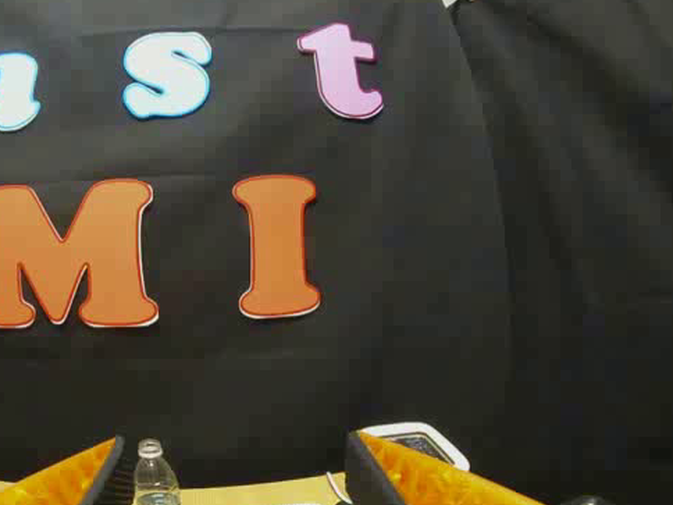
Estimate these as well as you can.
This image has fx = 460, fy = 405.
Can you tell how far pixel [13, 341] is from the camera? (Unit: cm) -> Close to 65.3 cm.
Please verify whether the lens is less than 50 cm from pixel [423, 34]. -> no
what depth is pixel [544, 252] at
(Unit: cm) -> The camera is 91.3 cm from pixel [544, 252].
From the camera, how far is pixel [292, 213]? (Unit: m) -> 0.870 m.
